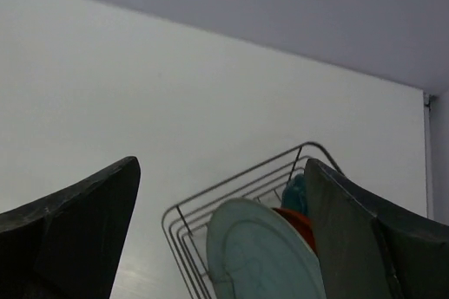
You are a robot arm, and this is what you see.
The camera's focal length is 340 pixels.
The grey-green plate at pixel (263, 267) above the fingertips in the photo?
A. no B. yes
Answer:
A. no
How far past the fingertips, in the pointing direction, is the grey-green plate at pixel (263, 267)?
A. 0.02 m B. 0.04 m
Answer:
B. 0.04 m
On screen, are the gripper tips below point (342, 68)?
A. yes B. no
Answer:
A. yes
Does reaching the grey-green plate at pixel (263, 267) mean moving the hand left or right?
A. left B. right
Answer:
B. right
